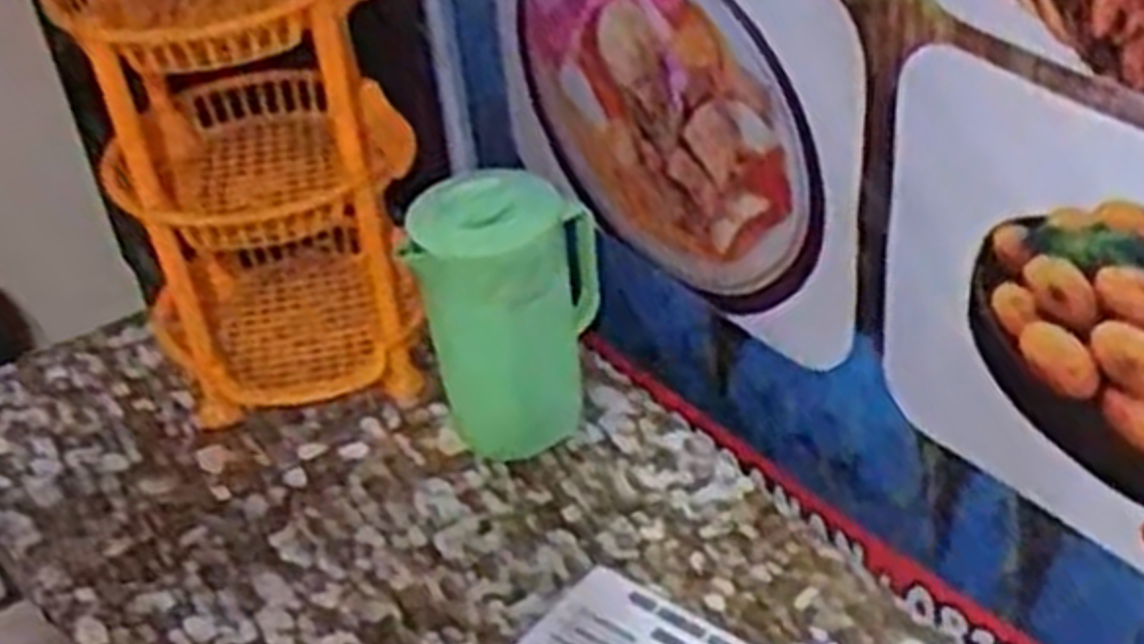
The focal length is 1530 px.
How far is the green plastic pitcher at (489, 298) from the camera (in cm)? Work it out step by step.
Opposite edges: (479, 169), (560, 443)
True span ≈ 21.4 cm
Span in pixels = sqrt((560 - 479)^2 + (443 - 169)^2) = 286 px
Distance from the camera = focal length * true span / span in pixels = 1530 * 21.4 / 286 = 114.5 cm
